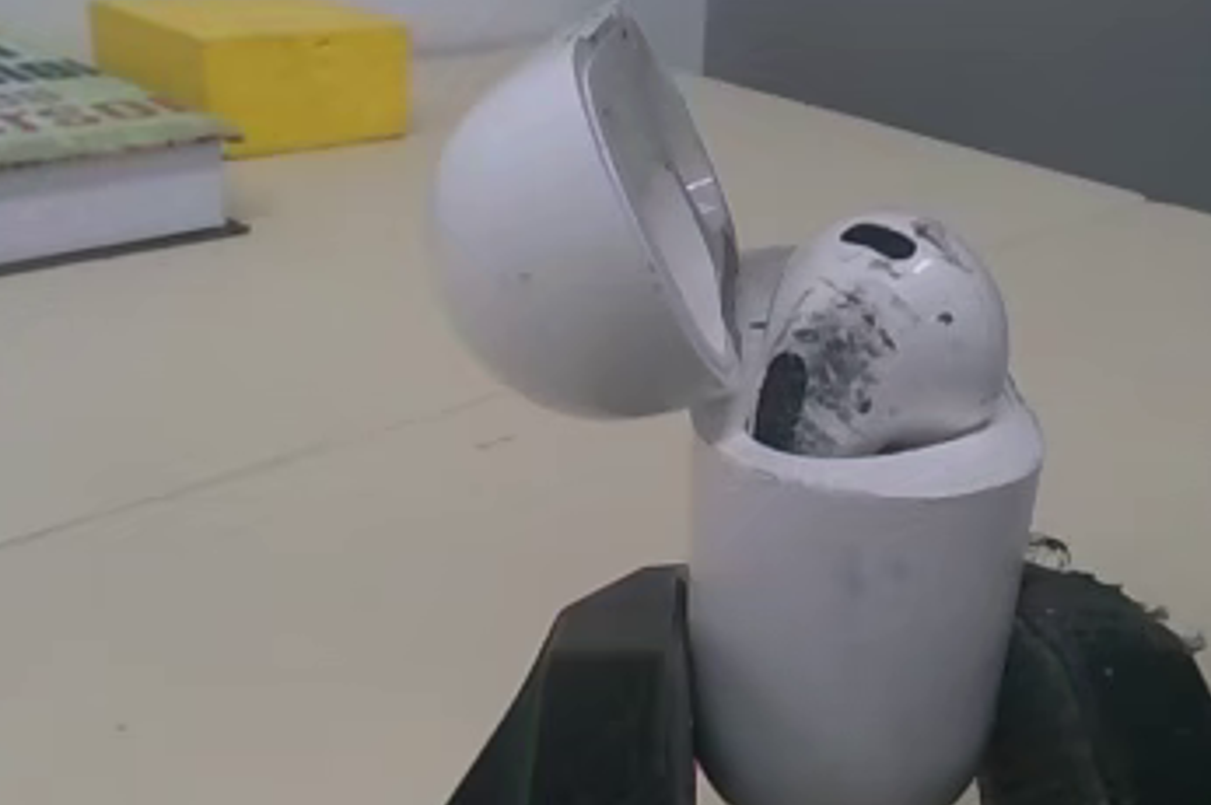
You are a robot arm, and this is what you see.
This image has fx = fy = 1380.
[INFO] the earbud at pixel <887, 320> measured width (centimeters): 1.3
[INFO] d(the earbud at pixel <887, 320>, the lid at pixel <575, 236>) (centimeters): 1.7
